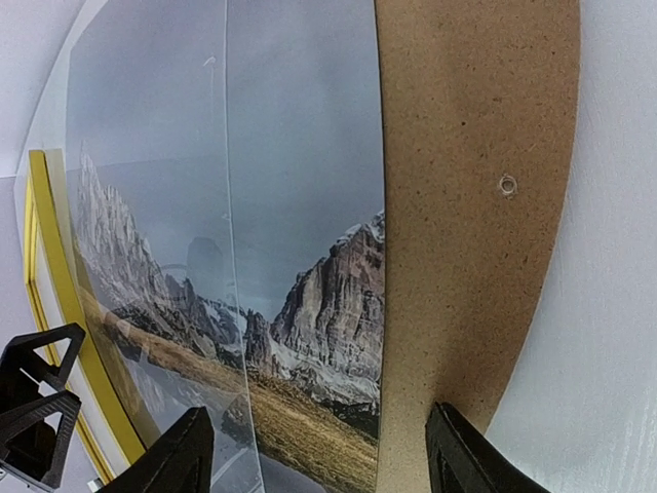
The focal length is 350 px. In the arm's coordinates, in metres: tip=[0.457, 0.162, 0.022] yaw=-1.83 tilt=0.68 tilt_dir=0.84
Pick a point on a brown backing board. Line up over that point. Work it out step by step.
Brown backing board: at (479, 76)
Where the gripper would land: (357, 392)
Error right in the image ≈ 0.036 m
Error up in the image ≈ 0.095 m
Image right, in the arm's axes = (cos(yaw), sin(yaw)) = (cos(-1.83), sin(-1.83)) = (-0.256, -0.967)
Image up, in the arm's axes = (-sin(yaw), cos(yaw)) = (0.967, -0.256)
Move = error right × image right + error up × image up = 0.036 × (-0.256, -0.967) + 0.095 × (0.967, -0.256) = (0.083, -0.059) m
Goal = tip + move = (0.457, 0.162) + (0.083, -0.059) = (0.540, 0.103) m
Distance to move = √(0.083² + (-0.059)²) = 0.102 m
Lined up before moving (within 0.02 m)? 0.102 ≥ 0.02, so no
